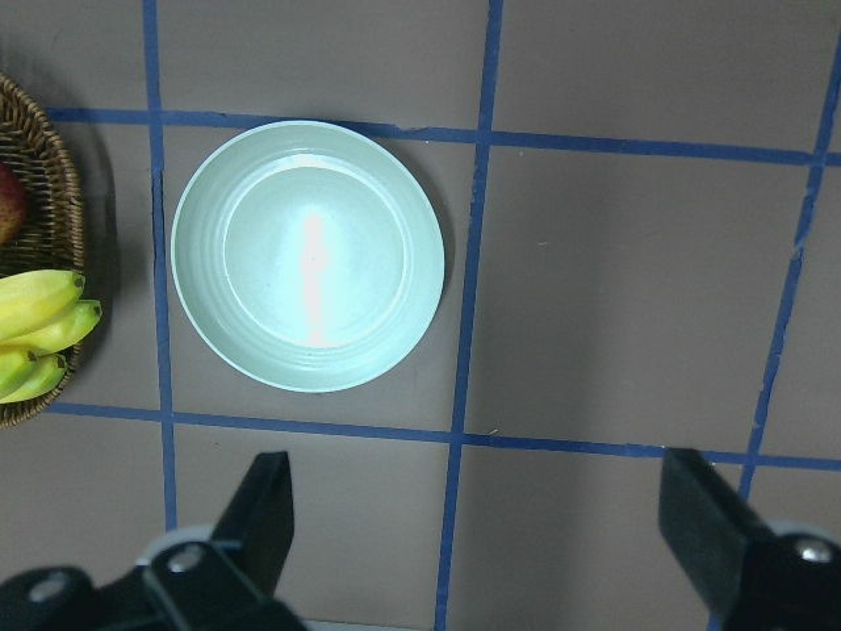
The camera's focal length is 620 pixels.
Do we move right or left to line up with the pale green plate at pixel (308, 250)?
left

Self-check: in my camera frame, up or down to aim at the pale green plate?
up

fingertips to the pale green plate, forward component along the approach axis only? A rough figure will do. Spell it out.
three hundred seven millimetres

